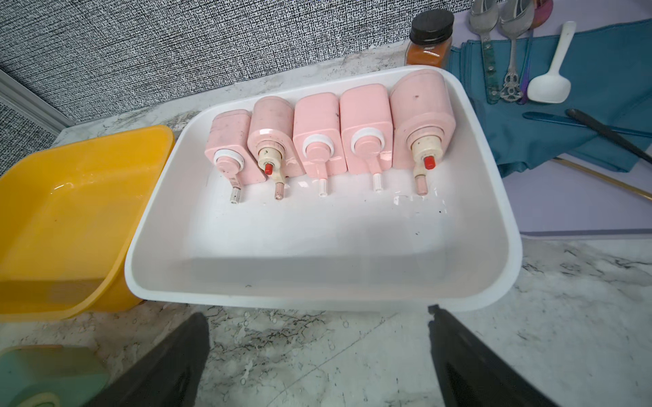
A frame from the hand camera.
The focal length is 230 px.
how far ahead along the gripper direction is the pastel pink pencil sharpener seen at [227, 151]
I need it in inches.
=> 8.2 in.
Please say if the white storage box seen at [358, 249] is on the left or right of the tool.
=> Right.
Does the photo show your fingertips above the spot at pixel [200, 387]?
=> Yes.
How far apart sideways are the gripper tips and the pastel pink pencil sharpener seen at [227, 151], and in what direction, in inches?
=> 4.4 in left.
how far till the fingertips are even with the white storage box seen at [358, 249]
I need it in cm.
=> 14.2 cm.
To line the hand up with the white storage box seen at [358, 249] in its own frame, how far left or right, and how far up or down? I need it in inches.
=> 1.7 in right; 2.9 in down.
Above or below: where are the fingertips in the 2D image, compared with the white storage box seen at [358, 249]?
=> Below.
